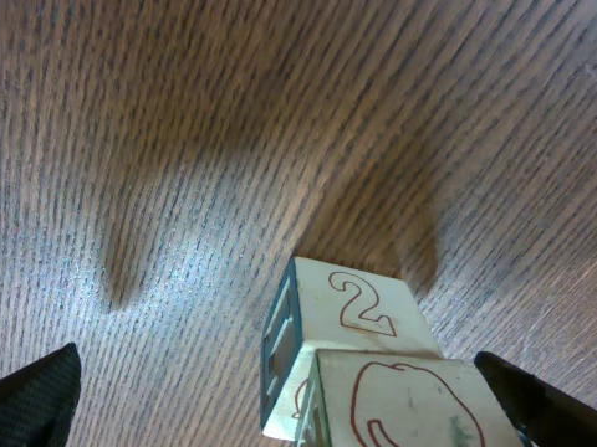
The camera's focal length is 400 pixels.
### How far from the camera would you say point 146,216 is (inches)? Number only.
3.7

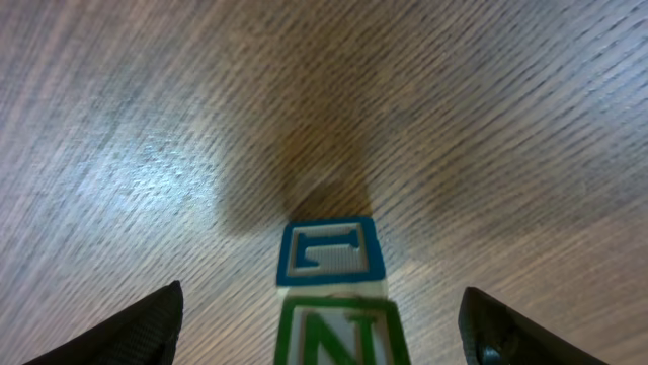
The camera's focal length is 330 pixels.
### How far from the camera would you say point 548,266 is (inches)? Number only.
4.8

